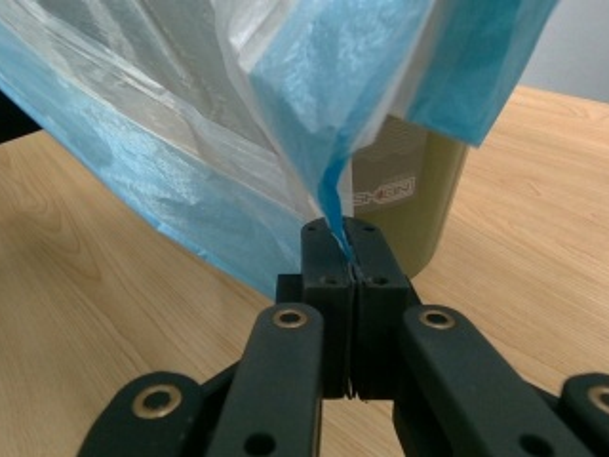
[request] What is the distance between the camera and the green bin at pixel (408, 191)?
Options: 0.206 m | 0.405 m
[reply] 0.206 m
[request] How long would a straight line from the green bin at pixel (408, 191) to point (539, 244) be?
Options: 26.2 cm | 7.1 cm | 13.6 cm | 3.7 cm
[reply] 13.6 cm
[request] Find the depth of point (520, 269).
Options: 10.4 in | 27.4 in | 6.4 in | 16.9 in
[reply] 10.4 in
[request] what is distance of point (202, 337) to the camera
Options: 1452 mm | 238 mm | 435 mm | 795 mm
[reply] 238 mm
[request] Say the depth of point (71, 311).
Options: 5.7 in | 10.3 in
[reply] 10.3 in
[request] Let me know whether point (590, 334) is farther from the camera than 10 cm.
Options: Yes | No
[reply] Yes
